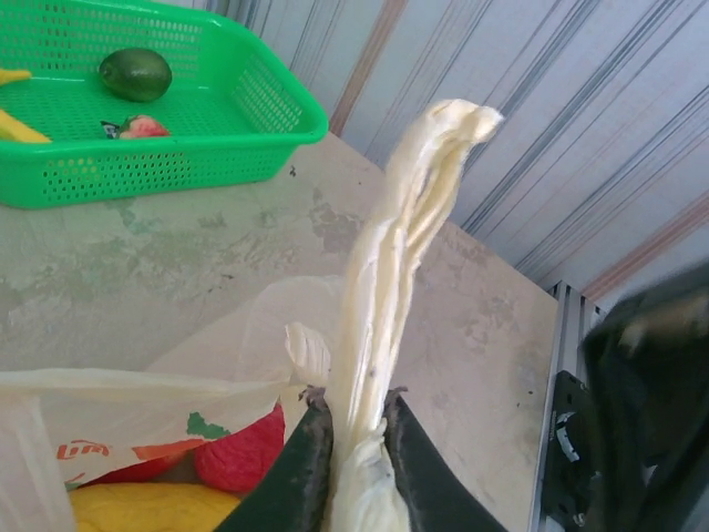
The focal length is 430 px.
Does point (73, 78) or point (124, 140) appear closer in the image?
point (124, 140)

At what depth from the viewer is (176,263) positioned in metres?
0.42

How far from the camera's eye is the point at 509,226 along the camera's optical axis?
72.5 cm

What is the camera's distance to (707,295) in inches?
4.93

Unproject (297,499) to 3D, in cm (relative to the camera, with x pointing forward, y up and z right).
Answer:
(5.5, -3.0, -0.7)

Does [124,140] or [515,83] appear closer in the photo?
[124,140]

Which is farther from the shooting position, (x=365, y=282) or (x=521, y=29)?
(x=521, y=29)

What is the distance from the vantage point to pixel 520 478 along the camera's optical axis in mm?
431

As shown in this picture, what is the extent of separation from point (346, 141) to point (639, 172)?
0.46 m

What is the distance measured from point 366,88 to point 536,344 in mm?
478

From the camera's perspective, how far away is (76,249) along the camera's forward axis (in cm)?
38.1

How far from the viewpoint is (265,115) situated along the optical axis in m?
0.58

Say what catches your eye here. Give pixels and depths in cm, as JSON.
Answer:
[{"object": "red fruit", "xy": [246, 453], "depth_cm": 28.7}, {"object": "yellow fruit", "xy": [144, 503], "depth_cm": 25.2}]

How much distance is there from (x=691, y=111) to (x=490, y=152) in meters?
0.25

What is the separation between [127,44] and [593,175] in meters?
0.66

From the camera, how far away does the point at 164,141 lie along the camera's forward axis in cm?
37.3

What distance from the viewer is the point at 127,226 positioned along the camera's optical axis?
1.380 ft

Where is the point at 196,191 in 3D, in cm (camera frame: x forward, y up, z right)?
(49.1, 8.2, -17.5)
